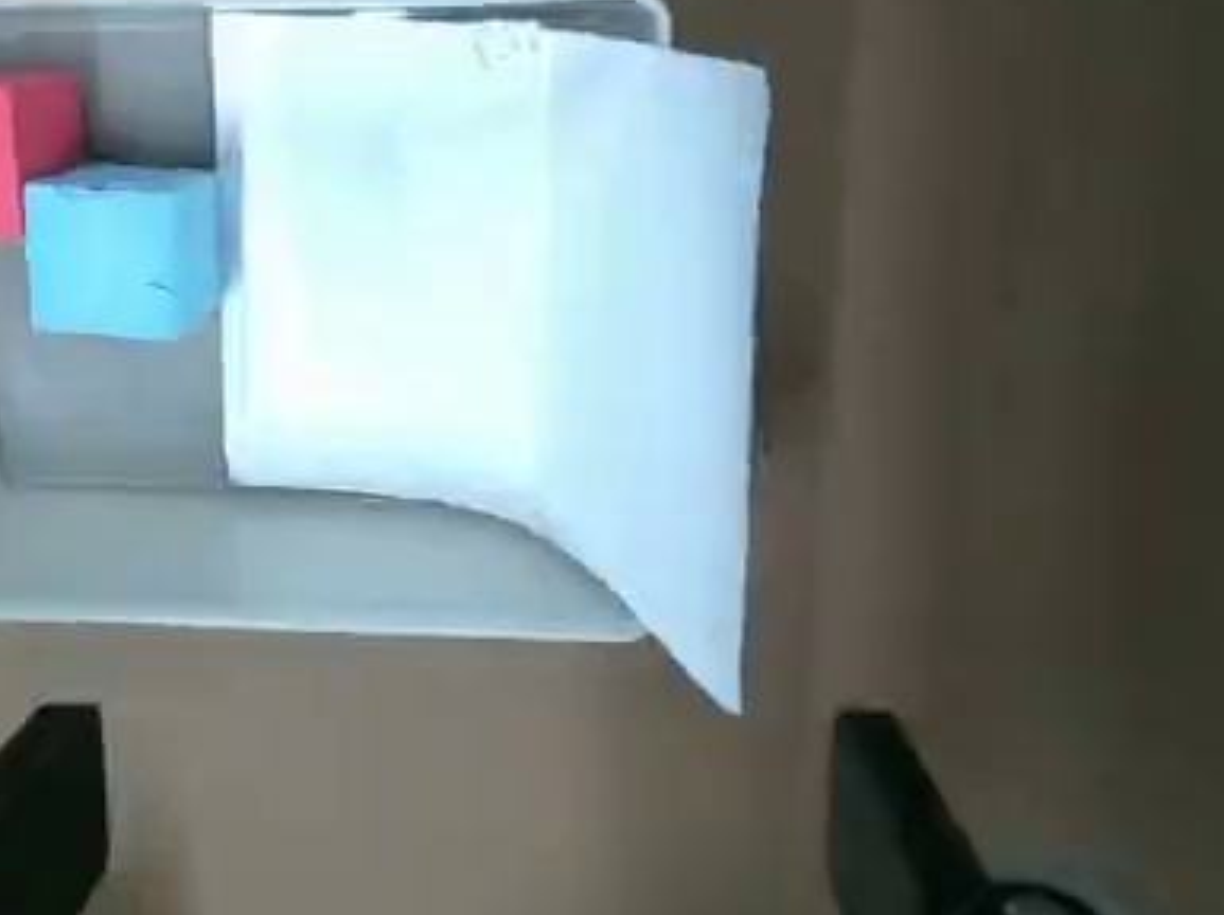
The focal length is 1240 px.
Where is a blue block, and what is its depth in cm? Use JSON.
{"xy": [122, 239], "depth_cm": 48.4}
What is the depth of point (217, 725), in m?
0.614
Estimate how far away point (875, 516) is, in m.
0.554
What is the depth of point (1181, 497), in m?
0.540
